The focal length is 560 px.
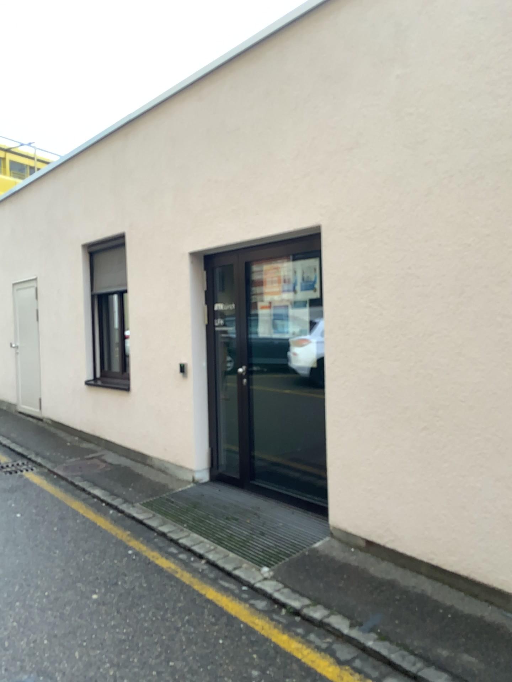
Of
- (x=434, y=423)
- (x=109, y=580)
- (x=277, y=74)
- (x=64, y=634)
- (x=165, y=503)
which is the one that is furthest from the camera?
(x=165, y=503)

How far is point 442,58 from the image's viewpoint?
10.3 ft

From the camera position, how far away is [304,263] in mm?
4332

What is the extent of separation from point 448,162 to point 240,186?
188 centimetres

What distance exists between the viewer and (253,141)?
4.41 meters

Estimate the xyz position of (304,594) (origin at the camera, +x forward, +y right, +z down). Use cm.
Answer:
(325, 28, 151)

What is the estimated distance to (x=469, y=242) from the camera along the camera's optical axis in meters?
3.05

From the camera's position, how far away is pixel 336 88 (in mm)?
3732

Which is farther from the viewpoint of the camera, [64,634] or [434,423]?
[434,423]

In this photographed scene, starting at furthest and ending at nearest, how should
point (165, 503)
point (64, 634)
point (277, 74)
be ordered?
point (165, 503) > point (277, 74) > point (64, 634)

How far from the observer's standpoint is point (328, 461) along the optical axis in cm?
392

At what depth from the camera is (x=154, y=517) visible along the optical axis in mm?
4500

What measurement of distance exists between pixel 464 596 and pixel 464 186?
2.24m

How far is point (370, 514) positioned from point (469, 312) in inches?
58.1

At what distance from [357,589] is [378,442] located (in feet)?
2.86

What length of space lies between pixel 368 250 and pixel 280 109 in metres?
1.38

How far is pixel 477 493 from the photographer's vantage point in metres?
3.06

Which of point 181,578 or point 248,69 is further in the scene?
point 248,69

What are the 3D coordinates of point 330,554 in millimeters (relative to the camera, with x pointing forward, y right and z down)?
(3686, 499, 1453)

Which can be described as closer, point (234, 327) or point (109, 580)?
point (109, 580)

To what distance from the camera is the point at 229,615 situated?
10.1ft

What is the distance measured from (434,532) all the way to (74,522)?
9.00 ft

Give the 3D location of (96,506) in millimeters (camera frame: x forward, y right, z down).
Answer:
(4781, -1357, 1475)
